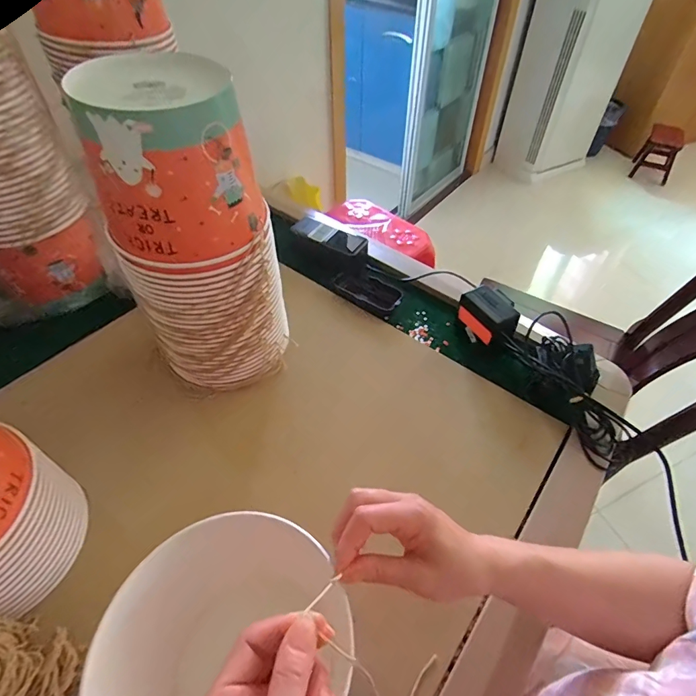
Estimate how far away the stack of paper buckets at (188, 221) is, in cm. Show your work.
Opposite edges: (132, 52), (241, 385)
Physical size ≈ 38.1 cm
Apparent size = √((241 − 132)² + (385 − 52)²) = 350 px
Focal length ≈ 430 px
Distance = focal length × physical size ÷ apparent size = 430 × 38.1 ÷ 350 = 46.8 cm
